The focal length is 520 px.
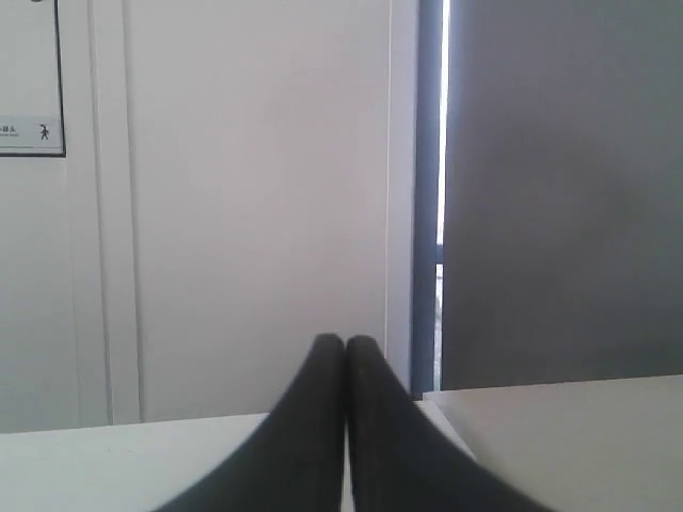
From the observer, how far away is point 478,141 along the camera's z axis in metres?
0.988

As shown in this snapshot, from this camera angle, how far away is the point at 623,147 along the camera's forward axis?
3.231ft

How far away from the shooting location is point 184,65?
1005 millimetres

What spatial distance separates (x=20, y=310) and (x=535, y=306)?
3.278 ft

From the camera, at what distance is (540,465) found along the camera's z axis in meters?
0.643

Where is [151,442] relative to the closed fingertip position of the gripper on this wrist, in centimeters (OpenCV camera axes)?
(-24.7, 24.1, 57.0)

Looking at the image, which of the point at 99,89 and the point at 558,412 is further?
the point at 99,89

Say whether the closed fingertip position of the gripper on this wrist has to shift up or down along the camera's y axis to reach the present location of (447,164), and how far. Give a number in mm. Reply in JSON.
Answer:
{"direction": "up", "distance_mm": 159}

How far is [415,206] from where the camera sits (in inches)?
41.48

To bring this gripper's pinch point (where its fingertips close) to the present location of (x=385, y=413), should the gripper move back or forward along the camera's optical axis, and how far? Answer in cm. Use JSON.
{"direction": "back", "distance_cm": 4.1}

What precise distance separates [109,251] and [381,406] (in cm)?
105.7

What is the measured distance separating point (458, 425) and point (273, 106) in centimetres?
65.8

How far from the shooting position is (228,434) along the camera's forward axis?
70.8 cm

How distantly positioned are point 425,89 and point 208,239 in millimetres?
516

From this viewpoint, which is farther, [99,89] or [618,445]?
[99,89]

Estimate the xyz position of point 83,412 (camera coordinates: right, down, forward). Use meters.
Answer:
(-0.519, 0.367, 1.076)

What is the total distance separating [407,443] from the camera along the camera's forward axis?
71 millimetres

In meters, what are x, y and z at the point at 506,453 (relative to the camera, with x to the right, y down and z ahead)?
(0.209, 0.280, 0.667)

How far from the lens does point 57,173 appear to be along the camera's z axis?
100.9 cm

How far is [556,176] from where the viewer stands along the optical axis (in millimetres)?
992

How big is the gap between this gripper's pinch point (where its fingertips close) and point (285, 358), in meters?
1.001

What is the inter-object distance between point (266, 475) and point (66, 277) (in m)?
1.105

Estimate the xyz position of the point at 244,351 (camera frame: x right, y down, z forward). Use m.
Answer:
(-0.195, 0.247, 1.081)

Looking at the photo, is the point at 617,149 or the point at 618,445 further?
the point at 617,149

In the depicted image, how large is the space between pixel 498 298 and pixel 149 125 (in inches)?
29.47
